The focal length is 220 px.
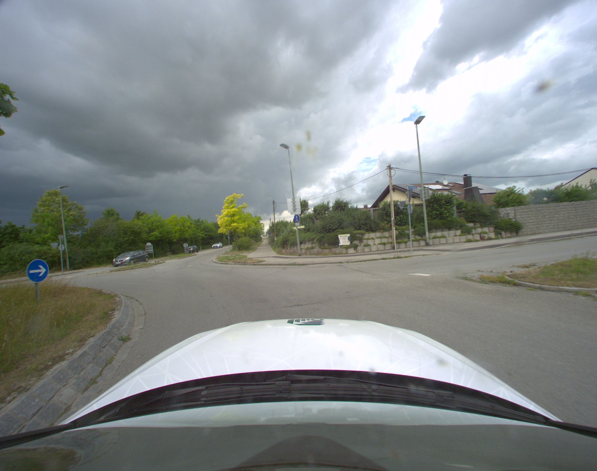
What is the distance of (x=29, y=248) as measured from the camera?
19.8 metres

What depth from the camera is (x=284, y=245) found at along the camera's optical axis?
20558 mm

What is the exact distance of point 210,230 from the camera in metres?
65.7

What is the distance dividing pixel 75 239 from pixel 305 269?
1314 inches

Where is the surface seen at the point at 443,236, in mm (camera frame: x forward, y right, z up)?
(15038, 9468, -122)

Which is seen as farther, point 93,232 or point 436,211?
point 93,232

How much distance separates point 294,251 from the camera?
1847cm

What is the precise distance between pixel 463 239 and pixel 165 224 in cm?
4142

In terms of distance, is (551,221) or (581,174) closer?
(551,221)

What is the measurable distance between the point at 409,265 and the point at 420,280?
2.70 metres

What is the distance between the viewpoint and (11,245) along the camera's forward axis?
1927cm

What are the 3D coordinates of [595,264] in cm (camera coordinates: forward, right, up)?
(604, 791, -81)

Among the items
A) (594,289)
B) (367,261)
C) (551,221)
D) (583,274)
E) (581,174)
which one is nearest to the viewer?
(594,289)

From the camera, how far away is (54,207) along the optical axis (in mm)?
22658

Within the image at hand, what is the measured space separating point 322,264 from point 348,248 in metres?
3.91

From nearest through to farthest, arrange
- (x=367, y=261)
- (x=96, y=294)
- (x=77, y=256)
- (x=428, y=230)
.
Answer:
1. (x=96, y=294)
2. (x=367, y=261)
3. (x=428, y=230)
4. (x=77, y=256)

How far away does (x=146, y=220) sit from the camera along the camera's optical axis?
3652 cm

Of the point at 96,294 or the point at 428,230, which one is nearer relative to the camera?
the point at 96,294

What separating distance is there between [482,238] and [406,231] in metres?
5.14

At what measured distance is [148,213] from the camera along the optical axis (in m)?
37.5

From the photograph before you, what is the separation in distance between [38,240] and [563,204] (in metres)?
46.0

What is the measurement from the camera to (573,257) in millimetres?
7074

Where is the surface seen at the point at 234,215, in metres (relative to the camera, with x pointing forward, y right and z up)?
(28.49, -8.69, 2.33)
